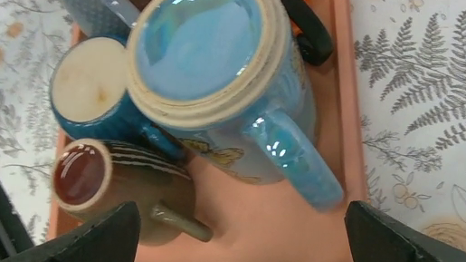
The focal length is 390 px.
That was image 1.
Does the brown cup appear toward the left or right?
Left

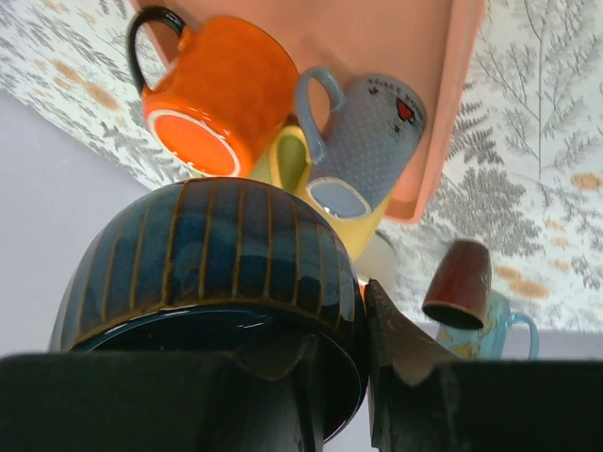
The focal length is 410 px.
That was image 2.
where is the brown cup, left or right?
Right

